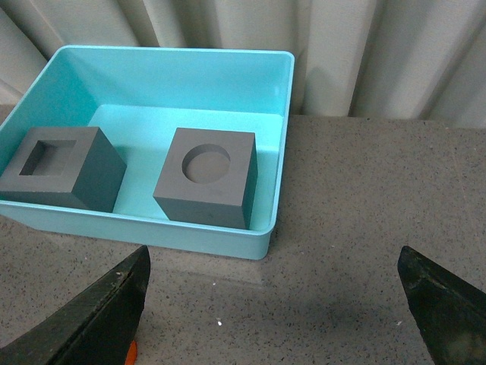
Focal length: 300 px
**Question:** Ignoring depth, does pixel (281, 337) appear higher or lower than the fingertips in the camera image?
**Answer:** Lower.

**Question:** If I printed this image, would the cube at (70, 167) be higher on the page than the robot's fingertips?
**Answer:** Yes.

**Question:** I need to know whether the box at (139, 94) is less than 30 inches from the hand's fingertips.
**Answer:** yes

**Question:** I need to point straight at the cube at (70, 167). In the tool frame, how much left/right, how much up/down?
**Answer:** Left: 19.5 centimetres and down: 7.5 centimetres.

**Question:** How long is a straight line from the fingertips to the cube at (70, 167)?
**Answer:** 29.8 centimetres.

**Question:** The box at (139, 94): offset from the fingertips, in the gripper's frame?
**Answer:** Left: 16.6 centimetres, down: 3.8 centimetres and forward: 38.6 centimetres.

